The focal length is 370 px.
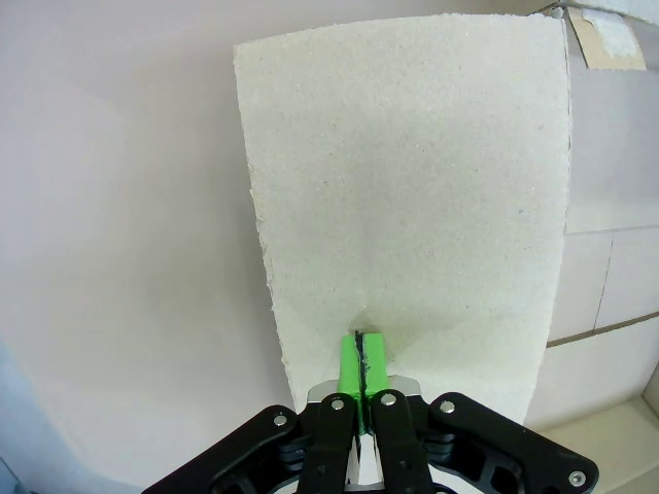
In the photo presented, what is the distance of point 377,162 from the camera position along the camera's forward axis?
0.118m

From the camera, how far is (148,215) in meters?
0.236

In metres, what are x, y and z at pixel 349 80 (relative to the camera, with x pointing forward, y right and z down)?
(0.110, 0.007, -0.054)

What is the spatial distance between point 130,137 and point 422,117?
0.637 feet

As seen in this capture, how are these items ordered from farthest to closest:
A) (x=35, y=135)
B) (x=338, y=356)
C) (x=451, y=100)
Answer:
(x=35, y=135)
(x=338, y=356)
(x=451, y=100)

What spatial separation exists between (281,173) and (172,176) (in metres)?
0.134

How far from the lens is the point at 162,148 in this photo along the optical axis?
0.218 m

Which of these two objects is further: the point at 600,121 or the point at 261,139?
the point at 600,121

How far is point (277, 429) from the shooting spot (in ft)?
0.310

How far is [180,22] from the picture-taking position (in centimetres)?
18.6

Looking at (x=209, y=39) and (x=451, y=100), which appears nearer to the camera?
(x=451, y=100)

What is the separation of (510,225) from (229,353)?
0.230m

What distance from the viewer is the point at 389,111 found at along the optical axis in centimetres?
11.2

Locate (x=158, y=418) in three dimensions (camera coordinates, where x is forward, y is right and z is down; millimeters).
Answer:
(316, -166, 165)

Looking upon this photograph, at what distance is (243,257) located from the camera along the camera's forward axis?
24.6 cm

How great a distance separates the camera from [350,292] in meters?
0.138

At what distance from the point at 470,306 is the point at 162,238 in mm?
203

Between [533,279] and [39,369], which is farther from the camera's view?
[39,369]

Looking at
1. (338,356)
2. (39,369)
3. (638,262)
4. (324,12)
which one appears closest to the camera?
(338,356)

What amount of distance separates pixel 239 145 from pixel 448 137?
0.468ft

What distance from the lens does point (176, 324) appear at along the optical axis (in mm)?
270

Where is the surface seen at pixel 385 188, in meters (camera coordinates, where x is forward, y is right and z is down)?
(0.121, 0.019, -0.021)

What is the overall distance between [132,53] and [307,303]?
195mm
